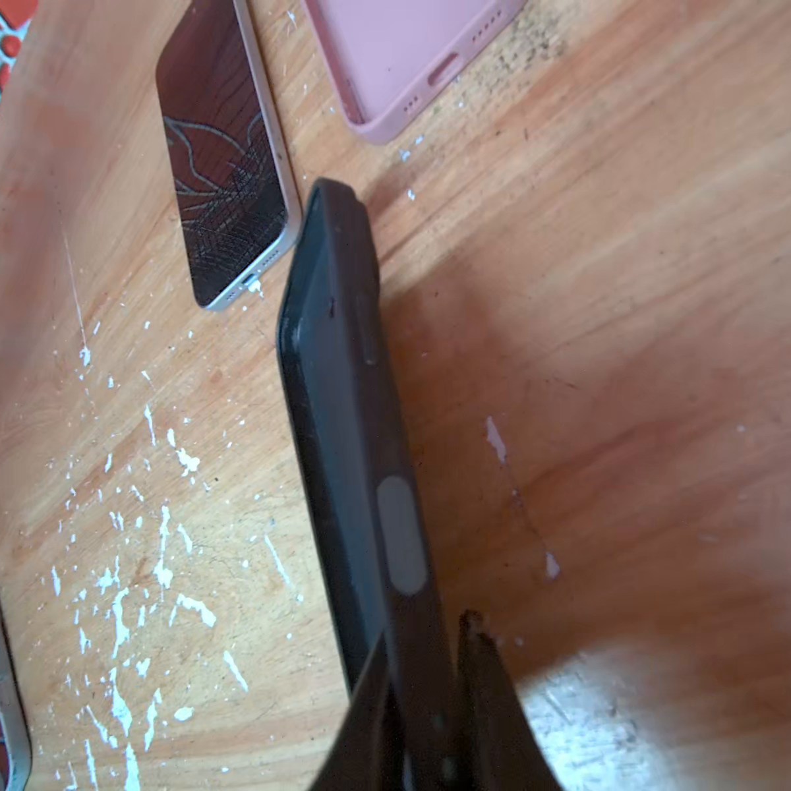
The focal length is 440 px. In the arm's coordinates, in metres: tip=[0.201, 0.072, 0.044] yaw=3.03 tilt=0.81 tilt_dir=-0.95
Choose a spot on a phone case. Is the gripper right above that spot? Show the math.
Phone case: at (397, 47)
Where the gripper would land: (495, 591)
Gap right in the picture ≈ -0.031 m
Gap up in the picture ≈ 0.163 m
Picture right, in the arm's axes = (cos(yaw), sin(yaw)) = (cos(3.03), sin(3.03)) = (-0.994, 0.111)
Picture up, in the arm's axes = (-sin(yaw), cos(yaw)) = (-0.111, -0.994)
Move = gap right × picture right + gap up × picture up = -0.031 × (-0.994, 0.111) + 0.163 × (-0.111, -0.994) = (0.013, -0.165) m
New position = tip + move = (0.201, 0.072) + (0.013, -0.165) = (0.214, -0.093) m
Length of the move = √(0.013² + (-0.165)²) = 0.166 m
Lined up (within 0.02 m)? 0.166 ≥ 0.02, so no
